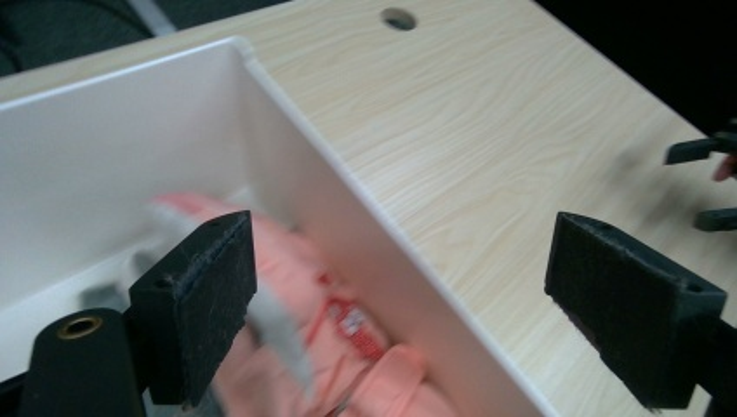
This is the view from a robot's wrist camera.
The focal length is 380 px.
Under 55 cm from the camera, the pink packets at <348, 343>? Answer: Yep.
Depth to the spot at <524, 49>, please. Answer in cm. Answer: 52.4 cm.
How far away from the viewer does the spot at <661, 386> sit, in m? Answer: 0.065 m.
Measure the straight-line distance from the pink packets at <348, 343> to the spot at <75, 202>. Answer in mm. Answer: 190 mm.
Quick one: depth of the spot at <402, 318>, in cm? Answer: 23.2 cm.
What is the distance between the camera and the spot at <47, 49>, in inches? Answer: 47.2 in.
